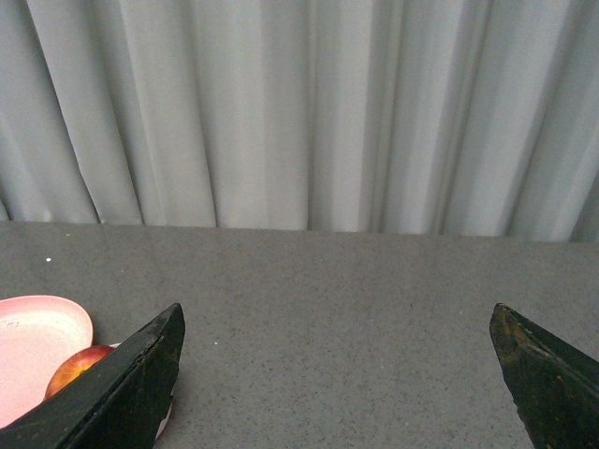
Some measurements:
<question>Give the lateral move that would center the gripper on the apple.</question>
<answer>left: 20.0 cm</answer>
<question>Give me the depth of the apple.</question>
<answer>32.5 cm</answer>
<question>Up or down relative to the camera picture to get the arm pointing at the apple?</question>
<answer>down</answer>
